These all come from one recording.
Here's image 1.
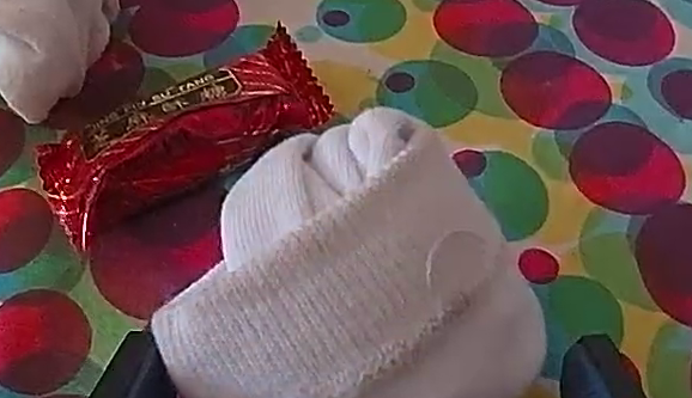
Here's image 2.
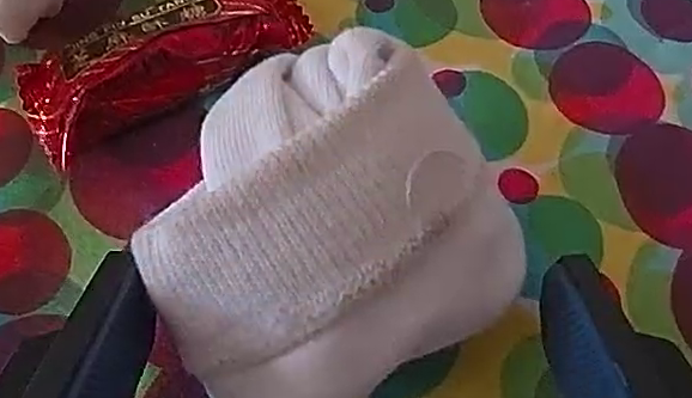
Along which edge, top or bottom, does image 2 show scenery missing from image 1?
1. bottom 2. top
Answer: 1. bottom
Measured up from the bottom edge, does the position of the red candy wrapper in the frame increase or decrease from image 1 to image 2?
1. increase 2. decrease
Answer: 1. increase
